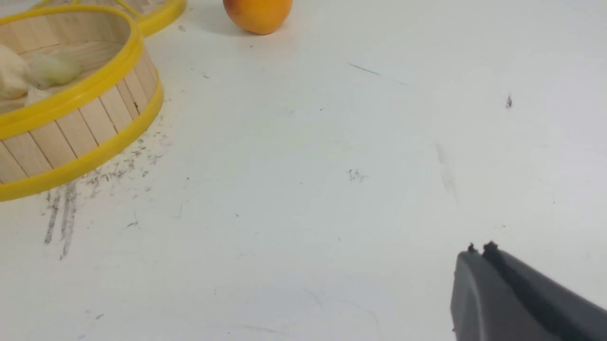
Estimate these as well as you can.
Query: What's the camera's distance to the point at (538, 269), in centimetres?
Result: roughly 24.3 centimetres
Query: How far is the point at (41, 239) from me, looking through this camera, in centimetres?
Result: roughly 30.4 centimetres
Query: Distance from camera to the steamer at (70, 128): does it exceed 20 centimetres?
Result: yes
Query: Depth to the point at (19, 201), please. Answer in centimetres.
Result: roughly 33.6 centimetres
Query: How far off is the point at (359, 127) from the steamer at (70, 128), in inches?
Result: roughly 8.8 inches
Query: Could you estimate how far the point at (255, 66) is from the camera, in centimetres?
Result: roughly 44.9 centimetres
